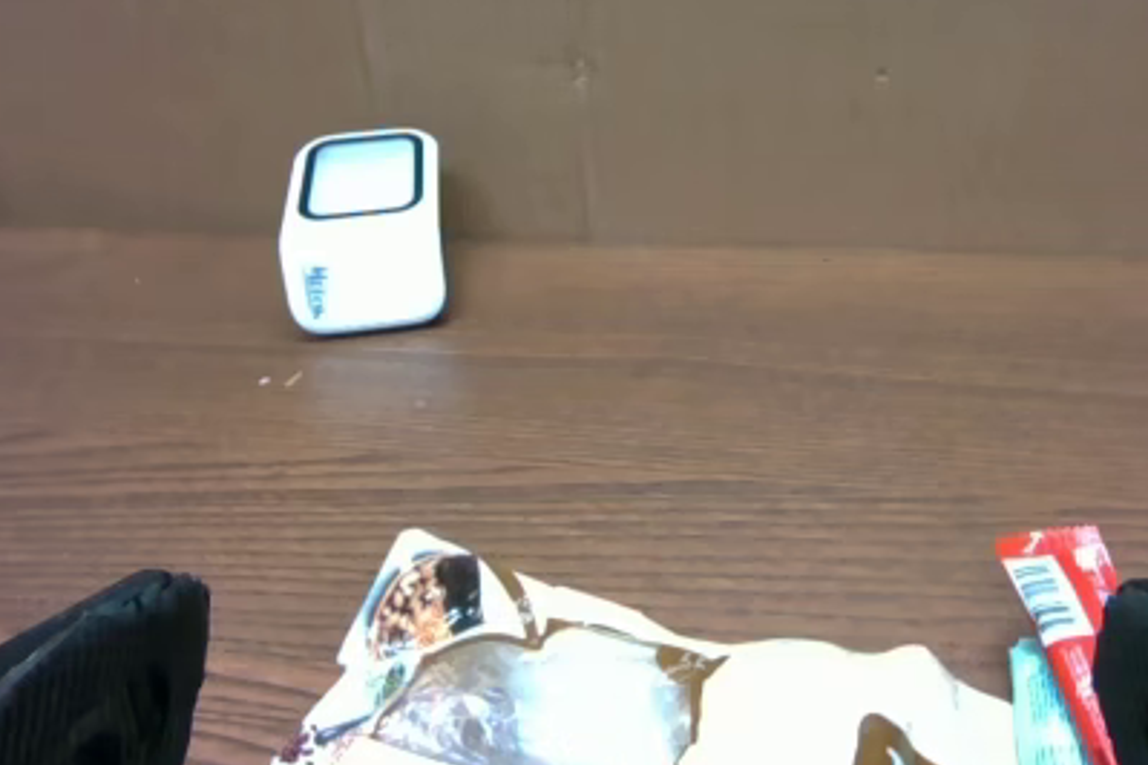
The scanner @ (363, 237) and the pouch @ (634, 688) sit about 0.334 m from each other.
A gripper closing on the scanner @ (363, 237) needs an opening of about 0.089 m.
